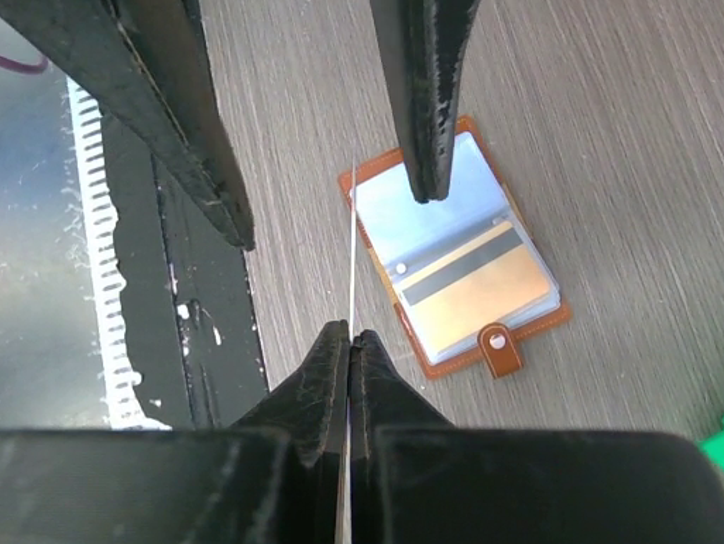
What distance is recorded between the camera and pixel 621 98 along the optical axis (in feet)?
1.22

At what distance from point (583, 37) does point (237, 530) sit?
0.43 m

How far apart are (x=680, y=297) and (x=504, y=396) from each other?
0.13m

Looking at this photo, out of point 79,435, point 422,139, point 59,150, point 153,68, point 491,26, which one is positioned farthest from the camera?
point 59,150

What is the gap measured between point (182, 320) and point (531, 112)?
294 millimetres

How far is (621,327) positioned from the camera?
1.154 ft

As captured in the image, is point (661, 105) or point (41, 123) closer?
point (661, 105)

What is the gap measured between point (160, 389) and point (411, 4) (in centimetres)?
38.1

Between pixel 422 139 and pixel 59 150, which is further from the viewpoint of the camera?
pixel 59 150

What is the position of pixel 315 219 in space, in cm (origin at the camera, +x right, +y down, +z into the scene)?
(-3.4, -3.8, 40.6)

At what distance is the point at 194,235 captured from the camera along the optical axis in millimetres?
423

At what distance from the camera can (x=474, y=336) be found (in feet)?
1.19

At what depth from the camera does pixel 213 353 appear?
0.41 m

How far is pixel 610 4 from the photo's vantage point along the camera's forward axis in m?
0.38

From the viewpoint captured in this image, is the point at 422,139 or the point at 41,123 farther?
the point at 41,123

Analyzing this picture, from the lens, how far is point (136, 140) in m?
0.44

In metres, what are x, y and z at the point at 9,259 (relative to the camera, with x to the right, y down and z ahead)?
(-0.292, -0.011, 0.453)

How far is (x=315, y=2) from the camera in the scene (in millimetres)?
432

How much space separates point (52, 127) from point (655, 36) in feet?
1.55

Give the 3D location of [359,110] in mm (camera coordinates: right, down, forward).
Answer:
(-2, -120, 411)

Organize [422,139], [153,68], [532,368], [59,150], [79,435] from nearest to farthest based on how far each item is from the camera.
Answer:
[79,435] < [153,68] < [422,139] < [532,368] < [59,150]

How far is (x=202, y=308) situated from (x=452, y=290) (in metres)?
0.19

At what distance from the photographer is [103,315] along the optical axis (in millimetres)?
428
